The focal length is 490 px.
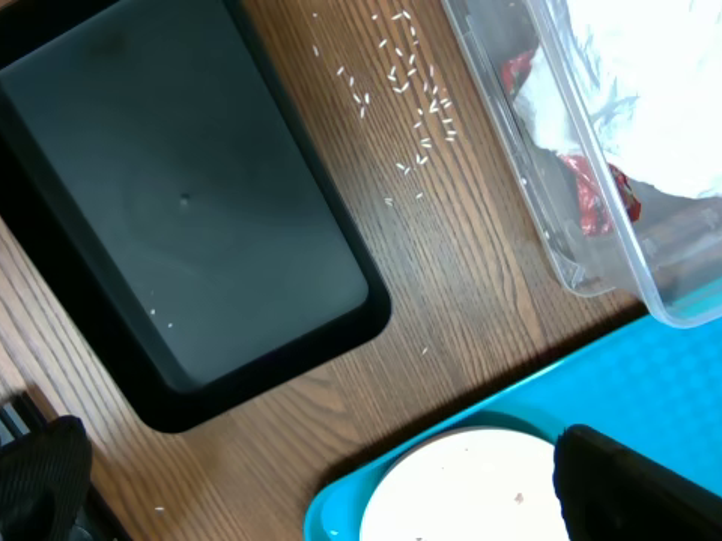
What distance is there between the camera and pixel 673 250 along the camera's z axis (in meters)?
0.364

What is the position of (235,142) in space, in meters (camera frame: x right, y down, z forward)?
(-0.083, -0.085, 0.317)

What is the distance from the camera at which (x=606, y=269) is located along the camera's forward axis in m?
0.365

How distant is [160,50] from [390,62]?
0.147m

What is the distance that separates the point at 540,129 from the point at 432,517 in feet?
0.992

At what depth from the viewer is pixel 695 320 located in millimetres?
266

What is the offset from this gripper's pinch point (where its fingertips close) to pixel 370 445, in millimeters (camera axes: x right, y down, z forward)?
(15, 103, 289)

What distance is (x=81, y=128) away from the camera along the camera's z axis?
30.4 centimetres

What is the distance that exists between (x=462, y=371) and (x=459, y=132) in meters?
0.176

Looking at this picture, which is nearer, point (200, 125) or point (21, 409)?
point (200, 125)

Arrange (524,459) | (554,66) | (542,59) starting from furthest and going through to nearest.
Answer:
(524,459)
(542,59)
(554,66)

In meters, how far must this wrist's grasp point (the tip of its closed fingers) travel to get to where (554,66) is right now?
0.216

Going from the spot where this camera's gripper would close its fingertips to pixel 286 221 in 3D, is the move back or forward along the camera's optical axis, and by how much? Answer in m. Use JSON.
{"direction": "forward", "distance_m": 0.238}

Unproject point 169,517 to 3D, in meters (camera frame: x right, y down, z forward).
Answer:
(-0.154, 0.198, 0.378)

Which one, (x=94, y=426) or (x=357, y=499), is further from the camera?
(x=357, y=499)

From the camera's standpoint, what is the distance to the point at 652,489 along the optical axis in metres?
0.072

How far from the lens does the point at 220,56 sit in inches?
11.95

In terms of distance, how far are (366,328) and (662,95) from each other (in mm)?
228

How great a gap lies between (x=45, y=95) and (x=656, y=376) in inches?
19.05

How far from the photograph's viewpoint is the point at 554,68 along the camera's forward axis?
0.237 m

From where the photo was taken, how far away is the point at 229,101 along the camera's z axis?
0.310 meters

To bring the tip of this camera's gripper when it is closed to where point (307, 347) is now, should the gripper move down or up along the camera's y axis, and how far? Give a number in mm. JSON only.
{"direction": "down", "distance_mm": 22}

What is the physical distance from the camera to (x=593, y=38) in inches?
10.82

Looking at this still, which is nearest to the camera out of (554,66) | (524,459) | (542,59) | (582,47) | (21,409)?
(554,66)

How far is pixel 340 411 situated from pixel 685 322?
0.228 metres

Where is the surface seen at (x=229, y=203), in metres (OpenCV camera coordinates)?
(-0.089, -0.045, 0.325)

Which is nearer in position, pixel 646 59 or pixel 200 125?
pixel 646 59
